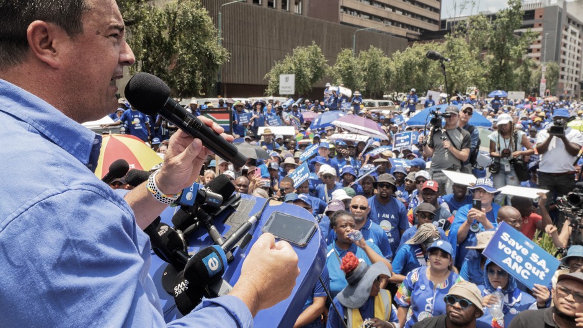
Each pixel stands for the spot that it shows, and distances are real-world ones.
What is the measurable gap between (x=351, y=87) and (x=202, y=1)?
1535 centimetres

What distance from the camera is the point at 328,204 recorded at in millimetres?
6242

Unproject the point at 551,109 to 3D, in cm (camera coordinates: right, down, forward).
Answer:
(1819, -382, 3177)

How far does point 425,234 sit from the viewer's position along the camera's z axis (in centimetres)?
522

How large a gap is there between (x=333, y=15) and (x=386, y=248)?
63.9 metres

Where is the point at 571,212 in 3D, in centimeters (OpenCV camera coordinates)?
(348, 61, 565)

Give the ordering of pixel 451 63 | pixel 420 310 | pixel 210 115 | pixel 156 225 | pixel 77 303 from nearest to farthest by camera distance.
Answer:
pixel 77 303
pixel 156 225
pixel 420 310
pixel 210 115
pixel 451 63

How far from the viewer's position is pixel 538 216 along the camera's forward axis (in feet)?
21.3

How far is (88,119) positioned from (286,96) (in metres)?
37.5

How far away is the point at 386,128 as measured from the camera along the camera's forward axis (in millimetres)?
17250

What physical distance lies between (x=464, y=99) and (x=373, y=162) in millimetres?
20013

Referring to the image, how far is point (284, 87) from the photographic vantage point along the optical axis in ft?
80.0

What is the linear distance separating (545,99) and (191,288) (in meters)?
46.8

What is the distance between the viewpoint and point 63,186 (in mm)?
854

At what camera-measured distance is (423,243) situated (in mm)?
5289

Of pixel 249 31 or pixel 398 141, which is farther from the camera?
pixel 249 31

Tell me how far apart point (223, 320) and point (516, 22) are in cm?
3896

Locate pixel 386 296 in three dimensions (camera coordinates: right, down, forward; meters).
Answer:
(0.89, 1.24, 4.26)

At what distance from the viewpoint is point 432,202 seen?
6531 millimetres

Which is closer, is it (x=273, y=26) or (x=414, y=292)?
(x=414, y=292)

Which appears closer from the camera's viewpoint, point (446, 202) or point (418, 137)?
point (446, 202)

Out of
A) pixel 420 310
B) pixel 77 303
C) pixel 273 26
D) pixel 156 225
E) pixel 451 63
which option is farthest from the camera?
pixel 273 26

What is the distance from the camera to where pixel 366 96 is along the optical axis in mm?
51406
